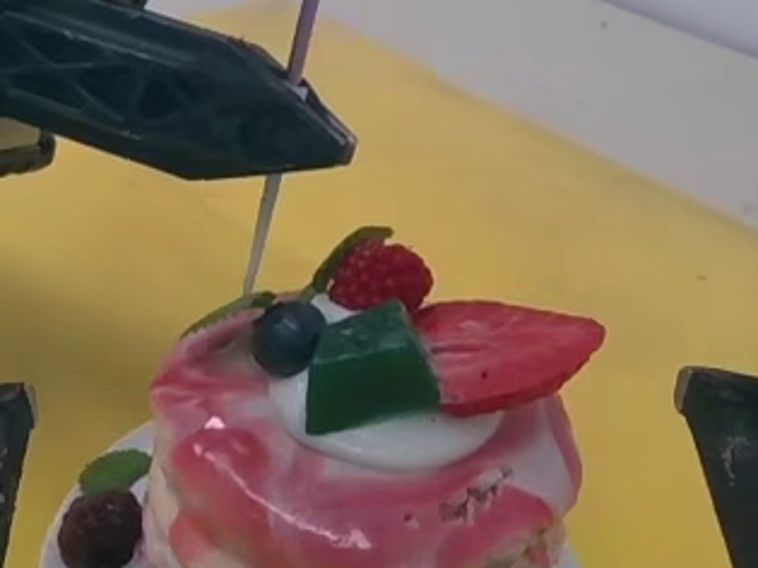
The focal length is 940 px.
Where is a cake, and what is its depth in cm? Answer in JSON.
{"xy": [364, 475], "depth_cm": 15.5}
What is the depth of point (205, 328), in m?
0.189
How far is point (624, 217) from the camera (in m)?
0.392
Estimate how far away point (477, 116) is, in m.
0.461
